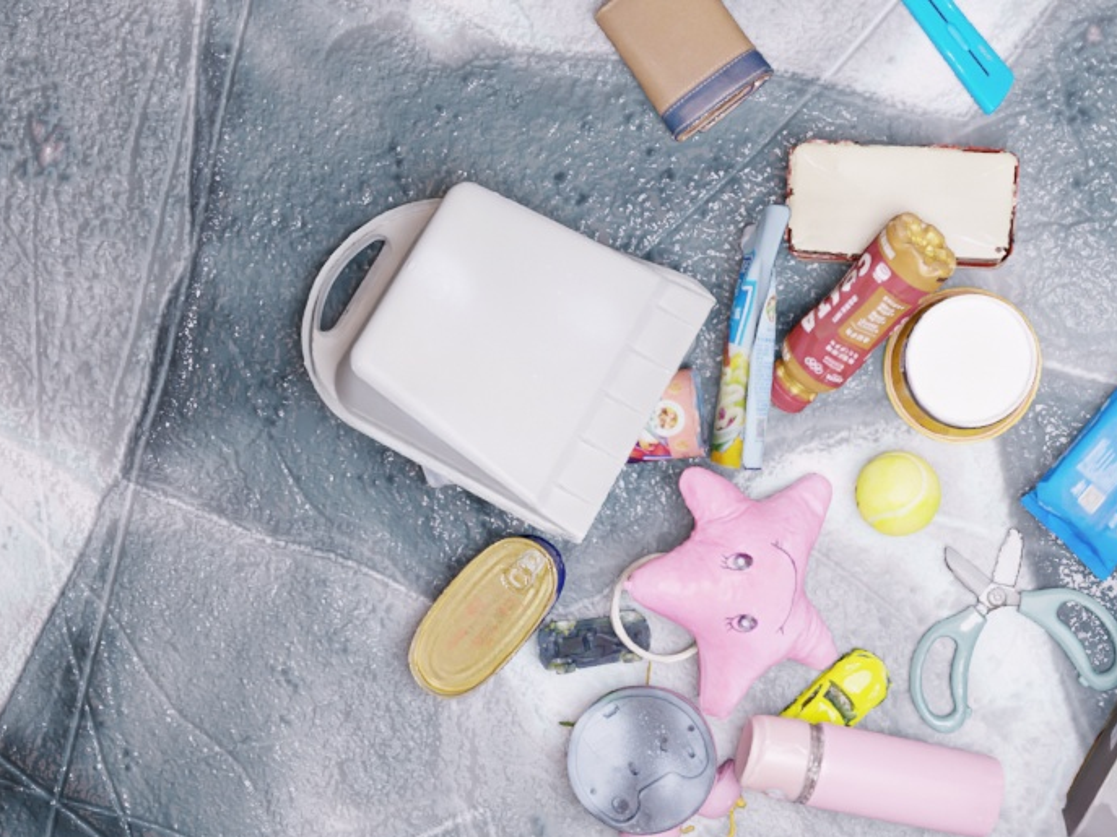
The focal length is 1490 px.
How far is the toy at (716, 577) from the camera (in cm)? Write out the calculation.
Edge pixels: (710, 469), (710, 718)
Physical span ≈ 18.9 cm
Span in pixels = 718 − 469 = 249 px
Depth = focal length × physical span / span in pixels = 1490 × 18.9 / 249 = 113.1 cm
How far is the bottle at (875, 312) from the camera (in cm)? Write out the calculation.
Edge pixels: (937, 228), (777, 406)
Physical span ≈ 17.4 cm
Span in pixels = √((937 − 777)² + (406 − 228)²) = 239 px
Depth = focal length × physical span / span in pixels = 1490 × 17.4 / 239 = 108.5 cm
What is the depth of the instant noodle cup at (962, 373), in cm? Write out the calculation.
Edge pixels: (883, 363), (1041, 363)
Physical span ≈ 11.5 cm
Span in pixels = 1041 − 883 = 158 px
Depth = focal length × physical span / span in pixels = 1490 × 11.5 / 158 = 108.4 cm
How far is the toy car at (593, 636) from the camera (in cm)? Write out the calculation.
Edge pixels: (537, 650), (650, 632)
Physical span ≈ 9.1 cm
Span in pixels = √((650 − 537)² + (650 − 632)²) = 114 px
Depth = focal length × physical span / span in pixels = 1490 × 9.1 / 114 = 118.9 cm
